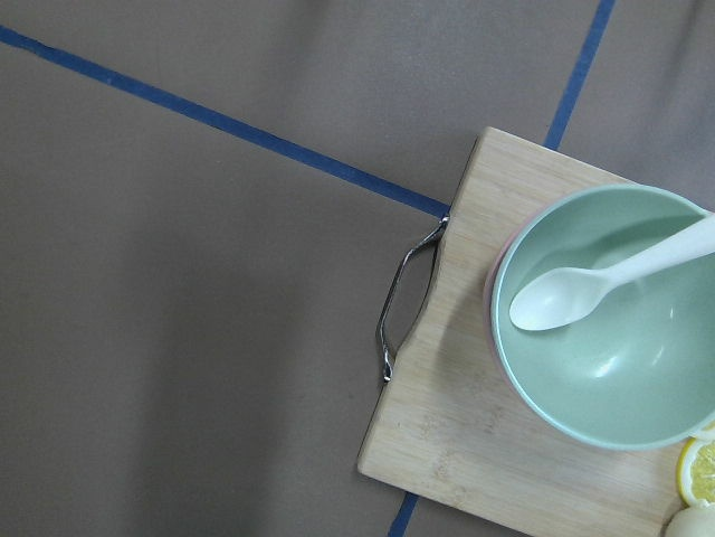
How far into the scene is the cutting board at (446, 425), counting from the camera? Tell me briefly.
It's 33.4 centimetres away.
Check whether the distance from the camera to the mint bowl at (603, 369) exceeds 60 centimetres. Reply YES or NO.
NO
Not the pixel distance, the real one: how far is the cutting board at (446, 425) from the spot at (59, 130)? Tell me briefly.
Close to 31.6 centimetres.
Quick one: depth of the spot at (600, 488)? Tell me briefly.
33.9 centimetres, roughly.
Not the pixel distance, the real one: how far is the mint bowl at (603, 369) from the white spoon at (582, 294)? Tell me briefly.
roughly 5.3 centimetres
